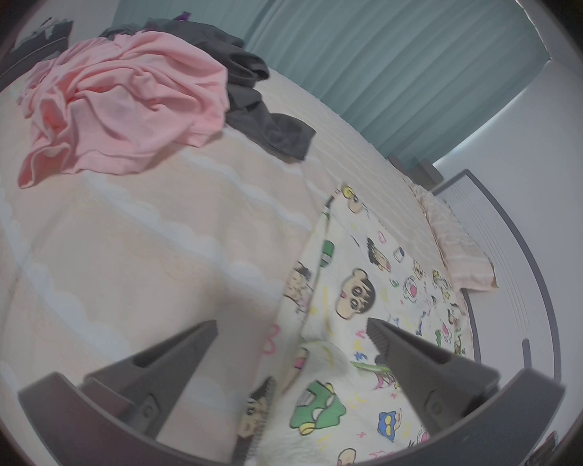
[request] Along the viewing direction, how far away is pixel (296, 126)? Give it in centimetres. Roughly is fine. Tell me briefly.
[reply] 24 centimeters, roughly.
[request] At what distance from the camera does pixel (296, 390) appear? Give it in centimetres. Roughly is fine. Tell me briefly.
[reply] Looks like 8 centimeters.
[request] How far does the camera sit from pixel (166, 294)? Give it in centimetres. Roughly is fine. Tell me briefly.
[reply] Its depth is about 8 centimeters.
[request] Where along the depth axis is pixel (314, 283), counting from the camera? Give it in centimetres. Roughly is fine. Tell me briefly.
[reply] Its depth is about 14 centimeters.
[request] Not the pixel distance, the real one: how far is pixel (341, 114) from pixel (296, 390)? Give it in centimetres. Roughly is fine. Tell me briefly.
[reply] 147 centimeters
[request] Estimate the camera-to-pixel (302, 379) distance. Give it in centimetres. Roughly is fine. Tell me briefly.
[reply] Its depth is about 9 centimeters.
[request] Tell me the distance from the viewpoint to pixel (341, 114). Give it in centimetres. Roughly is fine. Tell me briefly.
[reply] Pixel (341, 114) sits about 110 centimeters away.
